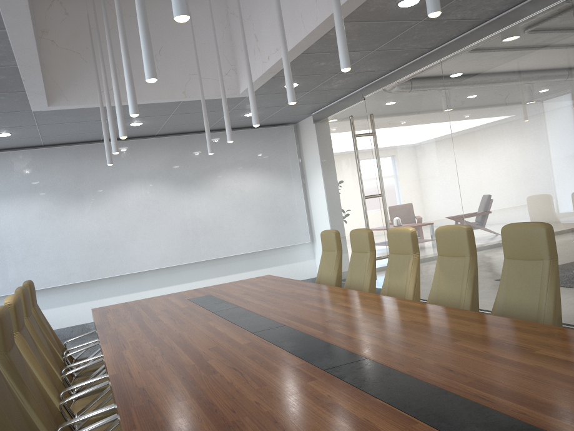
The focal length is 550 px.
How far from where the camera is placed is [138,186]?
10.4 meters

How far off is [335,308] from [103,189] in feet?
22.7

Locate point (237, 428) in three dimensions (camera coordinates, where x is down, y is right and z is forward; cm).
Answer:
(87, -20, 226)

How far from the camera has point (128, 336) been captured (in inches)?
180

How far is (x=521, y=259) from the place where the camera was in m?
3.96

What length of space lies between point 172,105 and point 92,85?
1.24 m

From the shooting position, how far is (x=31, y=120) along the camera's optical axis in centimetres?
776

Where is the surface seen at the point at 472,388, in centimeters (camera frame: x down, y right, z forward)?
(72, 78, 233)

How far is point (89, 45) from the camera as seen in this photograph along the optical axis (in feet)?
24.0

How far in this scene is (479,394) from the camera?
2253 mm

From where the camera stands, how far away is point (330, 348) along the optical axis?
328 cm

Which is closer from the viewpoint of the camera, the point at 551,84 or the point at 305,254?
the point at 551,84

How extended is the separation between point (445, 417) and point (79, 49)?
6.82m

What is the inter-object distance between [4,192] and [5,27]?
5970 mm

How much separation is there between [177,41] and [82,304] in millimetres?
5212

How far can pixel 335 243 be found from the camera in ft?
22.1

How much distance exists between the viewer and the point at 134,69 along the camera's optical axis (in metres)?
7.51

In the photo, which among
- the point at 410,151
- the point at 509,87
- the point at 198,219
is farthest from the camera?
the point at 198,219

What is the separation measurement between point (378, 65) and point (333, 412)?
20.1 feet

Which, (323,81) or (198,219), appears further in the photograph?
(198,219)

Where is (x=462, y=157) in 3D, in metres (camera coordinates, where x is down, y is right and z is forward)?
(-0.73, 2.22, 7.04)

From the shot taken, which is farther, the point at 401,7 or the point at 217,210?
the point at 217,210

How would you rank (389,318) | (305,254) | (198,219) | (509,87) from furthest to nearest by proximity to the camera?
(305,254), (198,219), (509,87), (389,318)
